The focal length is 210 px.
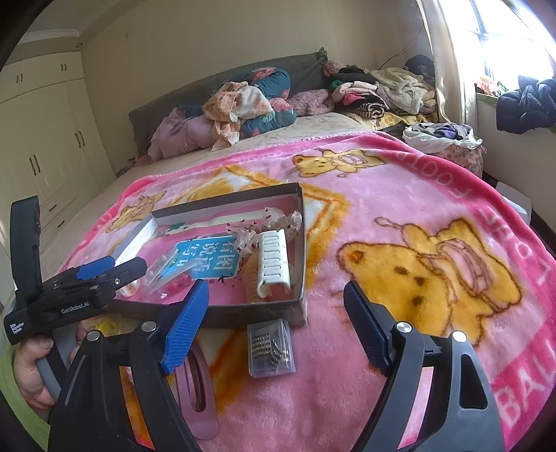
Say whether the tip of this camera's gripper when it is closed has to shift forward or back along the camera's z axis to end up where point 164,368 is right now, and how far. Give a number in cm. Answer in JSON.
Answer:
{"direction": "back", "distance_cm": 7.3}

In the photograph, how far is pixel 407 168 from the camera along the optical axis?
1.196 ft

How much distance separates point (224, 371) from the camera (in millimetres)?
149

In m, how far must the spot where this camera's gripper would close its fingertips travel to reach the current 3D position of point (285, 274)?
0.047

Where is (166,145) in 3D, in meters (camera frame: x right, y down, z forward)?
(-0.779, -0.592, 1.302)

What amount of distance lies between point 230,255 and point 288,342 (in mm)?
149

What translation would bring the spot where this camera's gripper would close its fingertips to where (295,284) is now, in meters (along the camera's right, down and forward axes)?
(0.015, 0.009, 0.042)

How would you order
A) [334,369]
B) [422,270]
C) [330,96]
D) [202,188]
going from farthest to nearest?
[330,96]
[202,188]
[422,270]
[334,369]

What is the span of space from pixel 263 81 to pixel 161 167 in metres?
0.830

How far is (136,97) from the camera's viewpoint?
69.11 inches

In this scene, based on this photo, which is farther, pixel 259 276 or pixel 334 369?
pixel 259 276

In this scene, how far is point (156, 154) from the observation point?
1414mm

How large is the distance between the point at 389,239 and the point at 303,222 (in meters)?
0.106

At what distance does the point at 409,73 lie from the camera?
113.8cm

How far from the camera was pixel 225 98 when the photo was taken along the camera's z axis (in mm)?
1030

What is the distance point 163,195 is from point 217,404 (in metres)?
0.571

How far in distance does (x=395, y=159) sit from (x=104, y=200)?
136.7cm

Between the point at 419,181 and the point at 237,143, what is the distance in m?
0.929

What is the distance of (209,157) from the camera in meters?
0.921

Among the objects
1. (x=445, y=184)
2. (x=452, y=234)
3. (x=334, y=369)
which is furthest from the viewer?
(x=445, y=184)

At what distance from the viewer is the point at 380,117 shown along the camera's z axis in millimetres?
1219

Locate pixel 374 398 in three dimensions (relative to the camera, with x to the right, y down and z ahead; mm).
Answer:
(67, 116, 100)

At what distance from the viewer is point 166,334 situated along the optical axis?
7.0 cm

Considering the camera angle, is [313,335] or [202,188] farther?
[202,188]

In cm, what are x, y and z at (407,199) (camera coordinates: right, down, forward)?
(20.4, -4.6, 28.6)

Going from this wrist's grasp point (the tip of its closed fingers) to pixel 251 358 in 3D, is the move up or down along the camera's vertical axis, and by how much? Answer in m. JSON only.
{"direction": "down", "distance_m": 0.059}

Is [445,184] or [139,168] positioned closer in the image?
[445,184]
